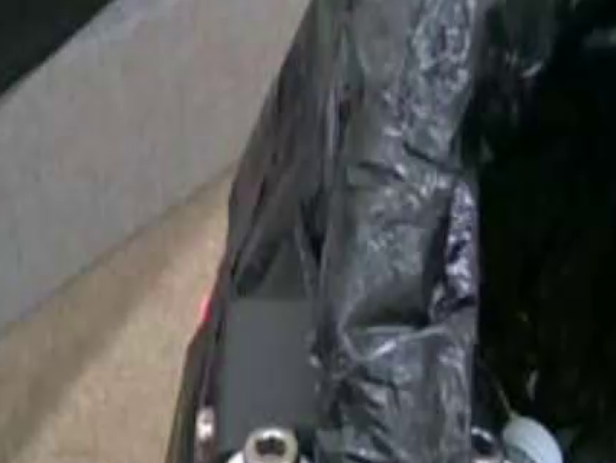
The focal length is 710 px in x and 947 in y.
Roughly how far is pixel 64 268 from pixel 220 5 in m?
0.209

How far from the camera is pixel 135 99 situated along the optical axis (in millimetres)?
551

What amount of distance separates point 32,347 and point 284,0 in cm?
31.4

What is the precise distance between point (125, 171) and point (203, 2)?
0.399ft

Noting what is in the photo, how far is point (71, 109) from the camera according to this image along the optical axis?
50.6cm

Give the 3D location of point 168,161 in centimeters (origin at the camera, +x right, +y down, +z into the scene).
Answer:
(-12.4, -4.6, 61.9)

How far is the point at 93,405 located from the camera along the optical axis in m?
0.543

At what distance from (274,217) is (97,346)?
1.542ft

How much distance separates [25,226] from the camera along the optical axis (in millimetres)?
522

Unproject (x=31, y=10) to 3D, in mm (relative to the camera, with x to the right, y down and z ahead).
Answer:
(-170, -101, 427)

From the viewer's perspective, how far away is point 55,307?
583mm

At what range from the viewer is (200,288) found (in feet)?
2.026

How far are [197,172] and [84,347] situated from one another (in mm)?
164

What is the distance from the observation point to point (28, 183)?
1.655 ft

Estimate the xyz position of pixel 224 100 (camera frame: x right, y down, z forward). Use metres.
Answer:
(-0.076, -0.088, 0.640)

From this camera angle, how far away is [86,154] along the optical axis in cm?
53.9

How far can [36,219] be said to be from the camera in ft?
1.736
